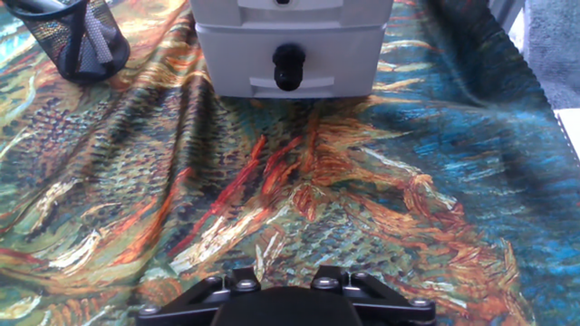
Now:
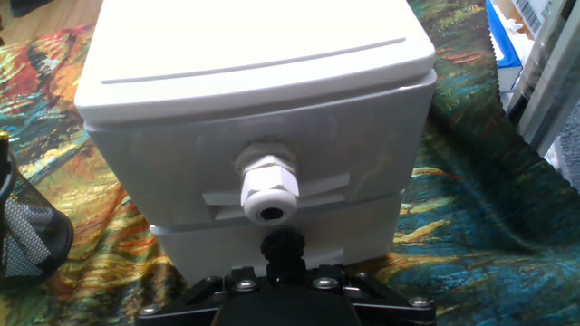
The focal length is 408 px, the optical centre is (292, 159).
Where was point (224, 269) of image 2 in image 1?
[244, 81]
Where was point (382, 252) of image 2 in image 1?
[364, 92]
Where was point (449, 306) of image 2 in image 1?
[405, 131]
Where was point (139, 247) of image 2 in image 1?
[180, 66]
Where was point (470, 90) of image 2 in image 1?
out of view
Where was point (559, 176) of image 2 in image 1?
[512, 44]
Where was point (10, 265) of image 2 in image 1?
[83, 62]
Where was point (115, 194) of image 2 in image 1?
[164, 27]
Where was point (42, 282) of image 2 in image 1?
[105, 79]
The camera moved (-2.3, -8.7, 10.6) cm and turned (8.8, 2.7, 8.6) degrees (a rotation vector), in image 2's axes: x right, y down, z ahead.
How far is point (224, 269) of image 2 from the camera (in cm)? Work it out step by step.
Match in image 1: (244, 81)
Lens distortion: small
Without the rotation = (244, 81) rotated by (-8.8, -2.7, -8.6) degrees = (219, 153)
Parallax in y = 153 - 269 = -116 px
Pixels from centre = 153 - 159 = -6 px
Depth = (focal length * move down - pixels from centre * move ahead) / parallax = (408 * (-8.7) - (-6) * 10.6) / (-116) = (-3549.6 - (-63.6)) / (-116) = -3486 / (-116) = 30.1 cm
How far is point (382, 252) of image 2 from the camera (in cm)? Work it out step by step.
Match in image 1: (364, 92)
Lens distortion: small
Without the rotation = (364, 92) rotated by (-8.8, -2.7, -8.6) degrees = (338, 147)
Parallax in y = 147 - 252 = -105 px
Pixels from centre = 147 - 159 = -12 px
Depth = (focal length * move down - pixels from centre * move ahead) / parallax = (408 * (-8.7) - (-12) * 10.6) / (-105) = (-3549.6 - (-127.2)) / (-105) = -3422.4 / (-105) = 32.6 cm
